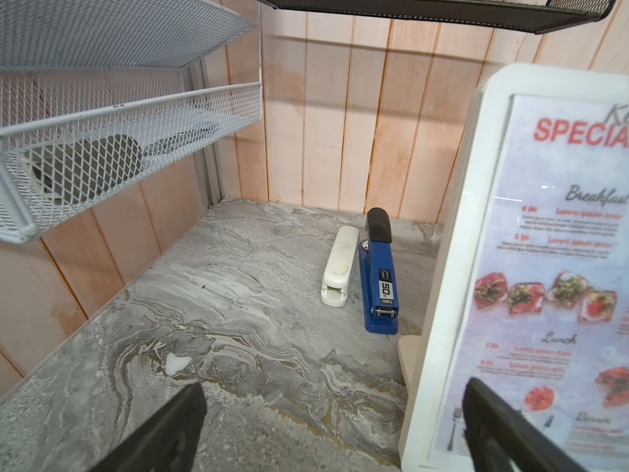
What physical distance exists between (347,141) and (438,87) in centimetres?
14.6

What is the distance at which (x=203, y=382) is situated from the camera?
0.711 ft

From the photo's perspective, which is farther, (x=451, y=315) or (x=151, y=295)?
(x=151, y=295)

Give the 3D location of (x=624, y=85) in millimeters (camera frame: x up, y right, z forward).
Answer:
(53, 117, 92)

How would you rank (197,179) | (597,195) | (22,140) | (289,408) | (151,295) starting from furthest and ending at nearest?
(197,179) → (151,295) → (289,408) → (22,140) → (597,195)

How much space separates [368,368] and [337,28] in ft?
1.298

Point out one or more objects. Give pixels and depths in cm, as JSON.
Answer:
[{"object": "menu holder", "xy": [457, 245], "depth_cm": 11.6}]

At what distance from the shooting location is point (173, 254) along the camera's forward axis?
0.351 metres

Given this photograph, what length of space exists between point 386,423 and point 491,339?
0.113m

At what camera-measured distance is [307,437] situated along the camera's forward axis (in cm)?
18.5

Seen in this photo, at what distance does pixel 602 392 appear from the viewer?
0.130 metres

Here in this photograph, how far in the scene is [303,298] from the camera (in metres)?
0.294

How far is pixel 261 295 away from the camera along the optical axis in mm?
296

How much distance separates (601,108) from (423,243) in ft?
0.982

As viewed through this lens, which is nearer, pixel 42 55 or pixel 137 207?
pixel 42 55

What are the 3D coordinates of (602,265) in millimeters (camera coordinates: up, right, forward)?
(-12, 131, 110)

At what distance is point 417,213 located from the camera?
46.0 centimetres

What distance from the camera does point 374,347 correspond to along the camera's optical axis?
0.798ft
